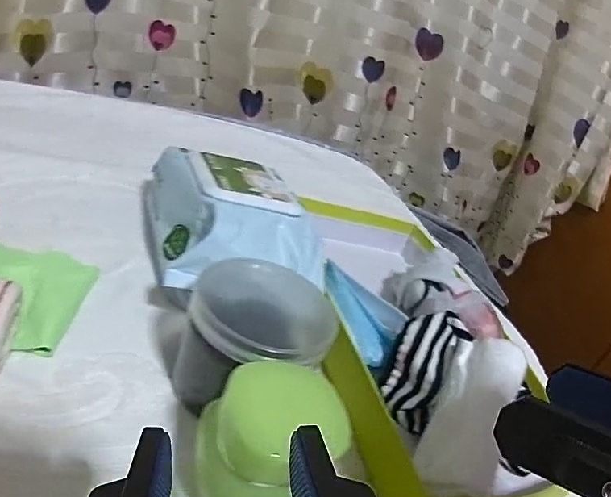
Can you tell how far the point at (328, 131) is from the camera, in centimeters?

90.2 cm

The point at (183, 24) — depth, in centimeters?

73.0 cm

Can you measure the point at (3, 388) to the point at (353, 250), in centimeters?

31.7 cm

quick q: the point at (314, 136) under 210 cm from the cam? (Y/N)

Y

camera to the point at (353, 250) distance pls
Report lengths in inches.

17.5 in

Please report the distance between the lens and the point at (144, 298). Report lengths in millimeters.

286 mm

